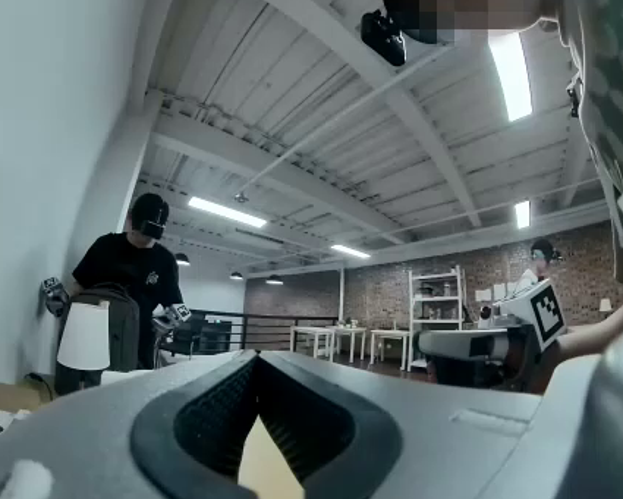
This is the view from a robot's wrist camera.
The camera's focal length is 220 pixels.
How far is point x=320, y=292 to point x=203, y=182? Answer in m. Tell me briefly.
Roughly 3.48 meters in a straight line.
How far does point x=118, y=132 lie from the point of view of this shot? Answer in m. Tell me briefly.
1.15 meters.
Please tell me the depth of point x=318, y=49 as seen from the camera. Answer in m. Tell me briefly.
Around 1.40 meters.
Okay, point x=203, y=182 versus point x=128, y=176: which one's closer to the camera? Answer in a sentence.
Pretty sure it's point x=128, y=176.
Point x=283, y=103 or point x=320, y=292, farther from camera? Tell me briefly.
Farther: point x=320, y=292
